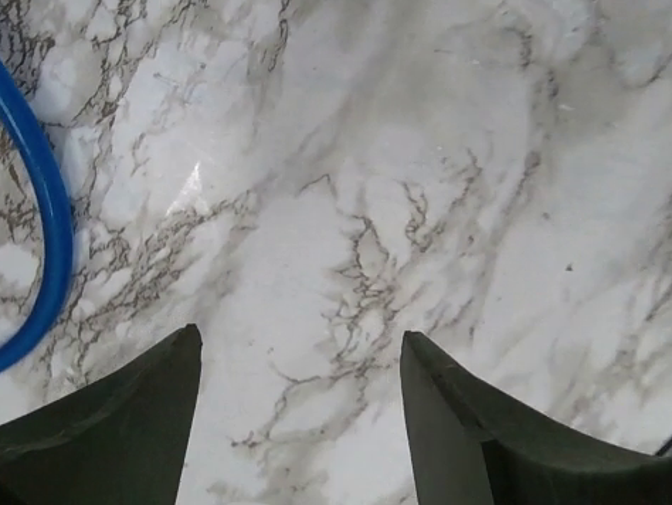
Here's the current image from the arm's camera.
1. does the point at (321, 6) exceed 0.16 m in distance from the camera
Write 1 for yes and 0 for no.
1
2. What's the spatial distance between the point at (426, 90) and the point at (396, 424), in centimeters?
17.7 cm
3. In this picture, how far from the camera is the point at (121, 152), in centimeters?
24.5 cm
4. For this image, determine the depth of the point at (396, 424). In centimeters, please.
30.5 cm
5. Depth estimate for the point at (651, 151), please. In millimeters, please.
259 mm
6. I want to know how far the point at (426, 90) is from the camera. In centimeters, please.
24.3 cm
